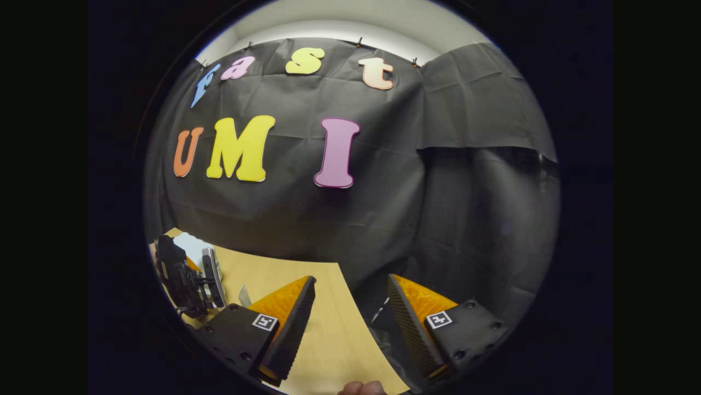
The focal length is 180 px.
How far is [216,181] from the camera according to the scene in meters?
0.574

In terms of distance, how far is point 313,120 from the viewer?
648 mm

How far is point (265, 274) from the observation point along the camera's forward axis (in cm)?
53.1

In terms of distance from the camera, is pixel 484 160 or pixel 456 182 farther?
pixel 456 182

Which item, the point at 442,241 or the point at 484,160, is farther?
the point at 442,241

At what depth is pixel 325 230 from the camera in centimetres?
69.8

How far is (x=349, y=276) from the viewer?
751 mm

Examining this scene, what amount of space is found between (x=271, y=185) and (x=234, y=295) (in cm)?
48.2

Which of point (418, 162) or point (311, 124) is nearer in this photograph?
point (311, 124)

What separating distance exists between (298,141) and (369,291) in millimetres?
874

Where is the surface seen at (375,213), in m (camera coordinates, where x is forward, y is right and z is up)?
(0.749, 0.101, -0.065)

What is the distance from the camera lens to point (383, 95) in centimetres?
72.1

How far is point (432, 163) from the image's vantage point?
0.782m

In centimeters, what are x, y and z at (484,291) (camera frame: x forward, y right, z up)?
(44.7, 52.6, -41.2)

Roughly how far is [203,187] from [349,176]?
2.165 feet

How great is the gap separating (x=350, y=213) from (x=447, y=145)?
1.872 feet

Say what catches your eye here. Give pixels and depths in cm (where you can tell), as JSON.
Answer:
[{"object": "pale plain wall", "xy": [339, 22]}, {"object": "black cloth wall", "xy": [384, 208], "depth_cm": 76.0}]

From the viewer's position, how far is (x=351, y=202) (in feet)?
2.334
